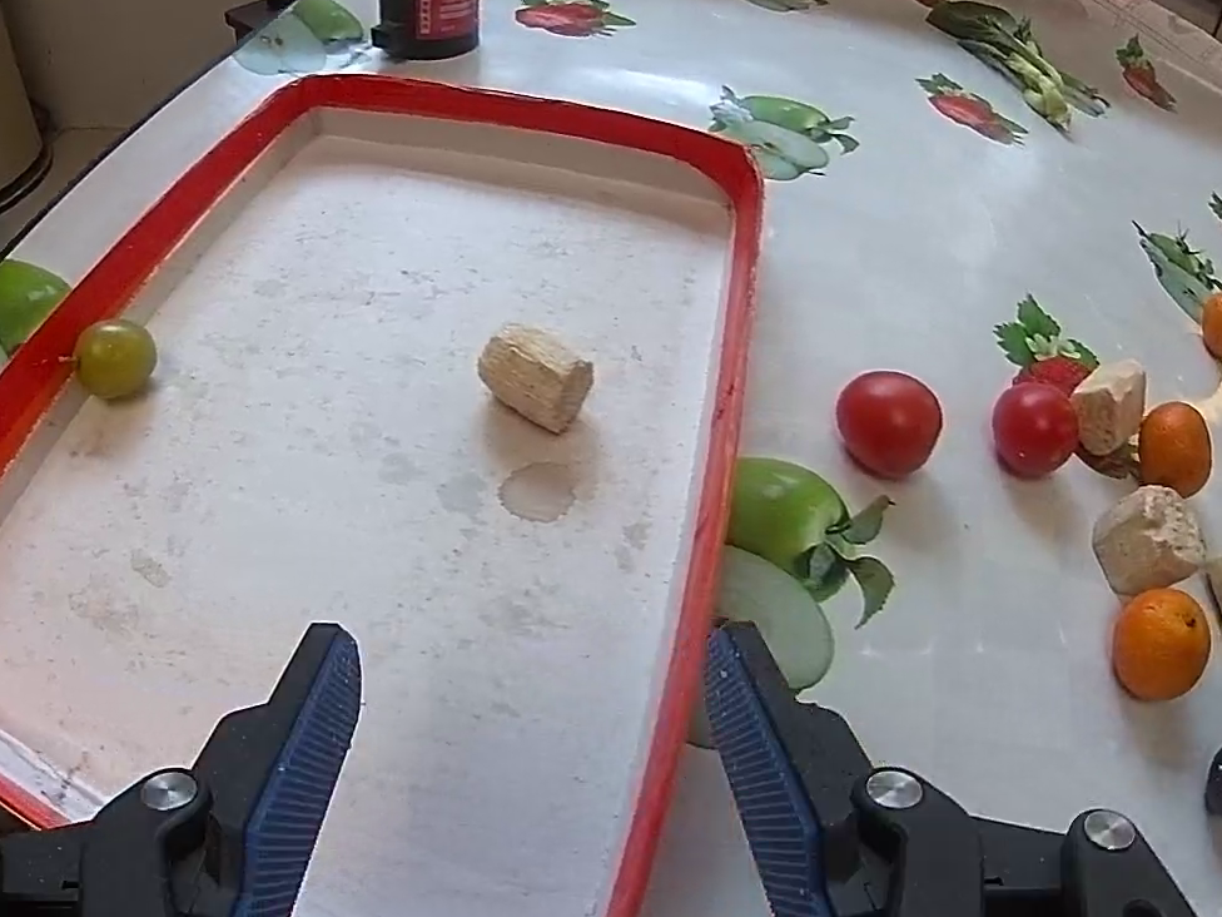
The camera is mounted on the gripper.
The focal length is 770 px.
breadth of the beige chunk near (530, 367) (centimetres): 3
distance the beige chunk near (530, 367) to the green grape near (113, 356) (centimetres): 13
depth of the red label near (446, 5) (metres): 0.37
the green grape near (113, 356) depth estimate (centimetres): 21
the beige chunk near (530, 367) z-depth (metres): 0.21
